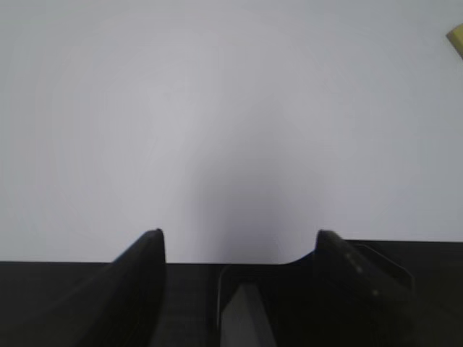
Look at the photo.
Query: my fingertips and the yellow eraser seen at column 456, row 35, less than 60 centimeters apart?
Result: yep
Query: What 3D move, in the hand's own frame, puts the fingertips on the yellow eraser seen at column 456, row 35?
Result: right: 21.5 centimeters, then up: 6.2 centimeters, then forward: 27.1 centimeters
